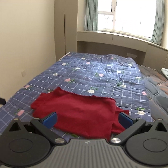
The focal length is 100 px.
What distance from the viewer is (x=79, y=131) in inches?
15.35

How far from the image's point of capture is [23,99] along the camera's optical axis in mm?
569

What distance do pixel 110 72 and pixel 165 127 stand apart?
0.889 meters

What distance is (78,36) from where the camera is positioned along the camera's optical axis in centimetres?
177.3

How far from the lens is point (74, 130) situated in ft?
1.292

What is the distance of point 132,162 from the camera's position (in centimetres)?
3.3

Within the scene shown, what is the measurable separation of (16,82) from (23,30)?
84.7cm

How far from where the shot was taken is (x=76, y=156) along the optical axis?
0.041 metres

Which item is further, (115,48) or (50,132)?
(115,48)

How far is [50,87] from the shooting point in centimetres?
69.3

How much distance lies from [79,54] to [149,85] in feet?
3.391

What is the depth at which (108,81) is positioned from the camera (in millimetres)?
748

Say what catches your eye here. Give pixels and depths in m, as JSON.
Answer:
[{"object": "blue checked floral quilt", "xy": [100, 72], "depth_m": 0.908}]

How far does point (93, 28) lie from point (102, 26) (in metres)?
0.348

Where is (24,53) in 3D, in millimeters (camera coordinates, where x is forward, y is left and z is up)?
(1311, 985, 525)

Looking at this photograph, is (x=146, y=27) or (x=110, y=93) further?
(x=146, y=27)

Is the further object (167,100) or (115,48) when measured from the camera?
(115,48)

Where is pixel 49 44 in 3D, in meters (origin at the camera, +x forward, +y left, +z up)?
(1.849, 0.741, 0.859)
